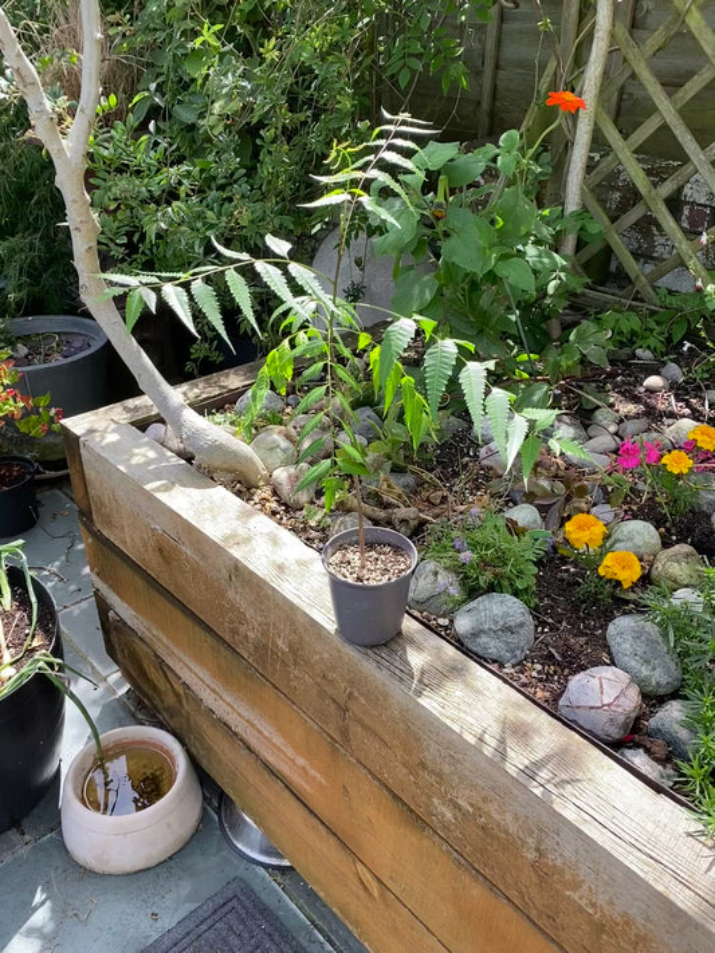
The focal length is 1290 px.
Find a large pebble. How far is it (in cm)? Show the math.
Position in the image: (601, 703)
Edges: (564, 692), (637, 711)
Size in the image = √((637 - 564)² + (711 - 692)²) = 75 px
True size ≈ 8.4 cm
Distance from the camera = focal length × true size / size in the image = 1290 × 8.4 / 75 = 144.5 cm
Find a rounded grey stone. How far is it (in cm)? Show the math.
Position in the image: (644, 654)
Edges: (615, 618), (674, 690)
Size in the image = √((674 - 615)² + (690 - 618)²) = 93 px
True size ≈ 10.8 cm
Distance from the camera = focal length × true size / size in the image = 1290 × 10.8 / 93 = 149.8 cm
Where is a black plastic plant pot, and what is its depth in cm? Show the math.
Position in the image: (369, 599)
Edges: (366, 645), (372, 527)
Size in the image = √((372 - 366)² + (645 - 527)²) = 118 px
True size ≈ 13.2 cm
Distance from the camera = focal length × true size / size in the image = 1290 × 13.2 / 118 = 144.3 cm
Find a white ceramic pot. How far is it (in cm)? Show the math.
Position in the image: (136, 827)
Edges: (77, 861), (187, 757)
Size in the image = √((187 - 77)² + (861 - 757)²) = 151 px
True size ≈ 21.8 cm
Distance from the camera = focal length × true size / size in the image = 1290 × 21.8 / 151 = 186.2 cm
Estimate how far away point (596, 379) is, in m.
2.11
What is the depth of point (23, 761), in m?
1.88
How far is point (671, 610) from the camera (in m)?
1.51
